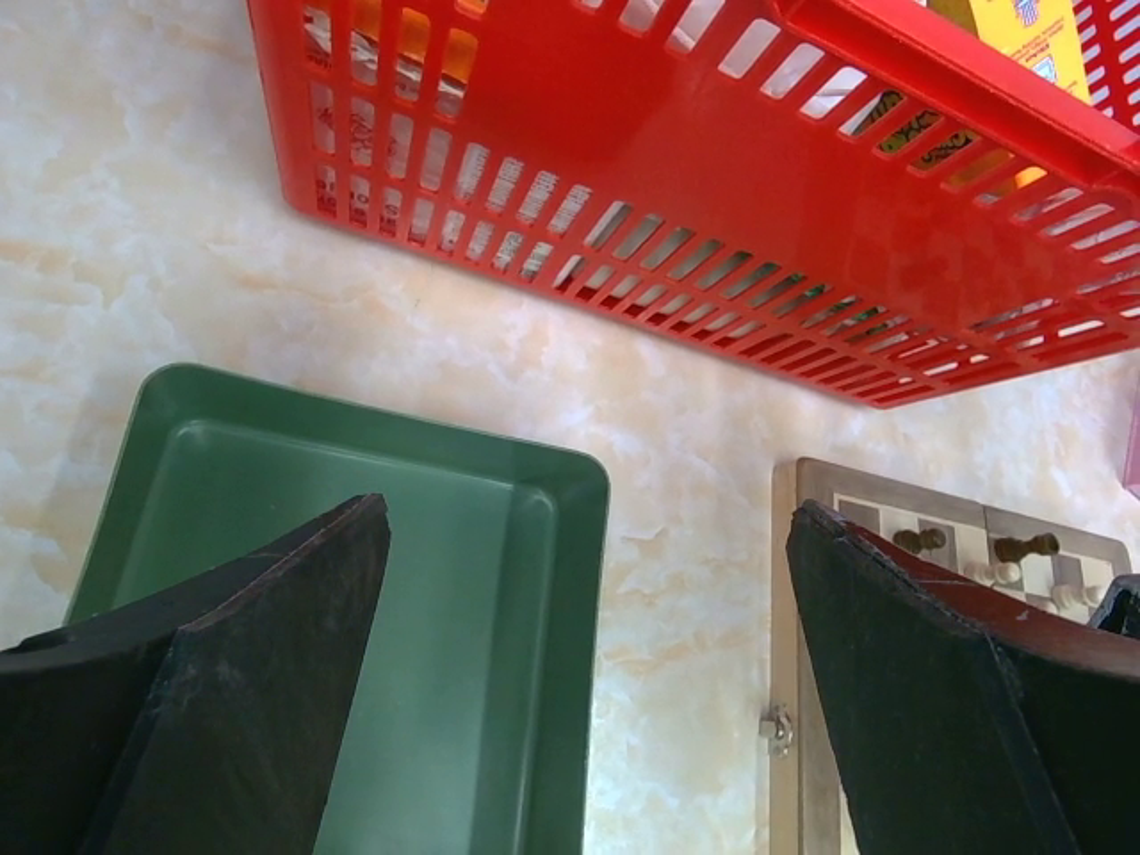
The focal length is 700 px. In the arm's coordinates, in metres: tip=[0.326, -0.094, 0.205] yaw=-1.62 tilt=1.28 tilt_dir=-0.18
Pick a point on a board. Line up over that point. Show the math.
Board: pixel (809, 820)
Where the gripper would land: (415, 615)
Offset right in the picture: about 0.192 m
Offset up in the picture: about -0.088 m
Picture right, in the arm's axes = (cos(yaw), sin(yaw)) = (cos(-1.62), sin(-1.62)) = (-0.049, -0.999)
Picture up, in the arm's axes = (-sin(yaw), cos(yaw)) = (0.999, -0.049)
Move = offset right * picture right + offset up * picture up = 0.192 * (-0.049, -0.999) + (-0.088) * (0.999, -0.049) = (-0.097, -0.187) m
Goal = tip + move = (0.326, -0.094) + (-0.097, -0.187) = (0.229, -0.281) m
Distance to move = sqrt((-0.097)^2 + (-0.187)^2) = 0.211 m
Lined up already (within 0.02 m)? 0.211 >= 0.02, so no
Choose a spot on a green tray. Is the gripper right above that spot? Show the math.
Green tray: pixel (469, 722)
Where the gripper would land: (415, 615)
Offset right in the picture: about 0.028 m
Offset up in the picture: about -0.044 m
Picture right, in the arm's axes = (cos(yaw), sin(yaw)) = (cos(-1.62), sin(-1.62)) = (-0.049, -0.999)
Picture up, in the arm's axes = (-sin(yaw), cos(yaw)) = (0.999, -0.049)
Move = offset right * picture right + offset up * picture up = 0.028 * (-0.049, -0.999) + (-0.044) * (0.999, -0.049) = (-0.045, -0.026) m
Goal = tip + move = (0.326, -0.094) + (-0.045, -0.026) = (0.281, -0.120) m
Distance to move = sqrt((-0.045)^2 + (-0.026)^2) = 0.052 m
Lined up (within 0.02 m)? 0.052 >= 0.02, so no
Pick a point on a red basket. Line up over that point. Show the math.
Red basket: pixel (608, 159)
Where the gripper would land: (415, 615)
Offset right in the picture: about 0.032 m
Offset up in the picture: about 0.153 m
Picture right, in the arm's axes = (cos(yaw), sin(yaw)) = (cos(-1.62), sin(-1.62)) = (-0.049, -0.999)
Picture up, in the arm's axes = (-sin(yaw), cos(yaw)) = (0.999, -0.049)
Move = offset right * picture right + offset up * picture up = 0.032 * (-0.049, -0.999) + 0.153 * (0.999, -0.049) = (0.151, -0.039) m
Goal = tip + move = (0.326, -0.094) + (0.151, -0.039) = (0.477, -0.133) m
Distance to move = sqrt(0.151^2 + (-0.039)^2) = 0.156 m
Lined up already (within 0.02 m)? 0.156 >= 0.02, so no
